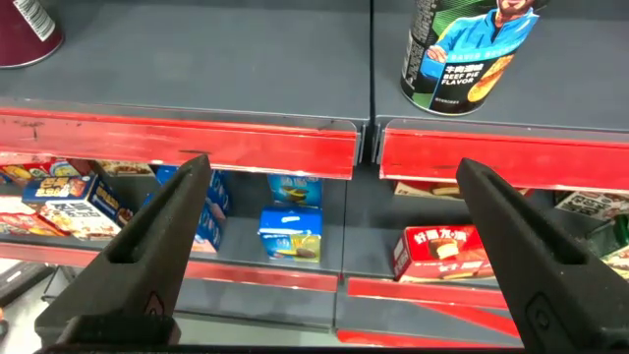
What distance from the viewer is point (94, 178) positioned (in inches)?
20.90

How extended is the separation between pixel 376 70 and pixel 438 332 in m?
0.826

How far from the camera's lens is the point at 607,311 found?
65mm

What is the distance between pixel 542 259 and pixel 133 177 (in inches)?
29.41

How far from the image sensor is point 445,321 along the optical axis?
0.872 meters

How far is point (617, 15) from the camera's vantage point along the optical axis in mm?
305

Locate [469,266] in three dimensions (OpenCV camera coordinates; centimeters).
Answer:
(25.5, 14.6, 51.3)

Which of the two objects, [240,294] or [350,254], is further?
[240,294]

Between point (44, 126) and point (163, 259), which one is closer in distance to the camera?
point (163, 259)

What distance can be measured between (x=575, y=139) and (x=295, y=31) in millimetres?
250

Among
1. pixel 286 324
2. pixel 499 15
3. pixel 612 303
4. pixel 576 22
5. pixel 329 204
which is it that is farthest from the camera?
pixel 286 324

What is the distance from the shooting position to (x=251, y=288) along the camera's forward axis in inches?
35.79

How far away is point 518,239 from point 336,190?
0.592 m

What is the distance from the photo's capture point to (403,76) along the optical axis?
258 mm

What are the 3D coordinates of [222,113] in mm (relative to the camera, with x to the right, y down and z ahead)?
(-70, -50, 253)

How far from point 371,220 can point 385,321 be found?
391 mm

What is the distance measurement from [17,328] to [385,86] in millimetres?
1366

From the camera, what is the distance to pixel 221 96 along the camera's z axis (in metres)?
0.261

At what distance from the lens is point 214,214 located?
58.6 centimetres

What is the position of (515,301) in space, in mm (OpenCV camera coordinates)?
(57, 35, 89)

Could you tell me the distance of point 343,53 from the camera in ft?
0.957

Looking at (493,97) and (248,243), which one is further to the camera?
(248,243)

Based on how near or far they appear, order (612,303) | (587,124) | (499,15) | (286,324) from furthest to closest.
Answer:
(286,324), (587,124), (499,15), (612,303)
